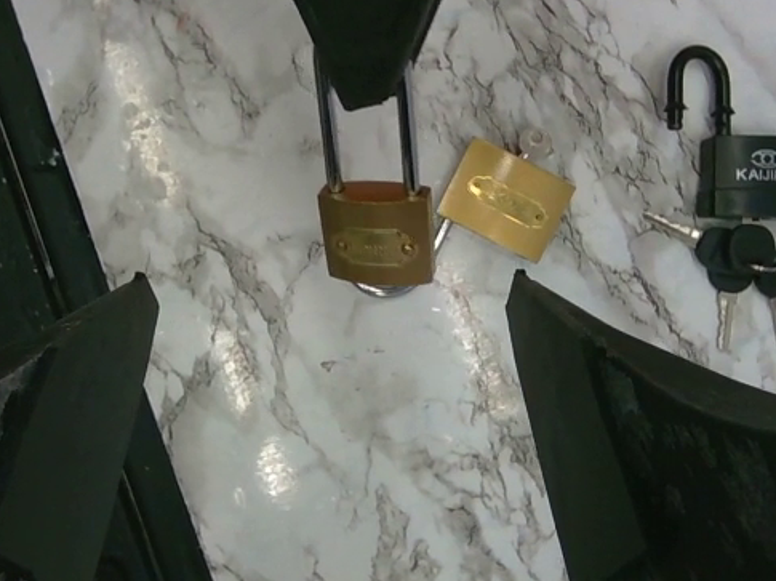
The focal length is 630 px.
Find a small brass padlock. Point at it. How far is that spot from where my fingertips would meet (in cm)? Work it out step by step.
Where the fingertips would meet: at (329, 296), depth ≈ 14.9 cm
Small brass padlock: at (501, 197), depth ≈ 35.8 cm
Forward = object depth - fingertip depth = 35.8 - 14.9 = 20.9 cm
Right of the fingertips ≈ 9.0 cm
Down from the fingertips ≈ -2.8 cm
Total distance = sqrt(forward^2 + right^2 + down^2) = sqrt(20.9^2 + 9.0^2 + (-2.8)^2) = 22.9 cm
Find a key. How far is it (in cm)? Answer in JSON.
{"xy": [728, 285], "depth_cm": 37.2}
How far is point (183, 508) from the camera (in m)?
0.376
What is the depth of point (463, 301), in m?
0.376
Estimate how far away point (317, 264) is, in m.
0.374
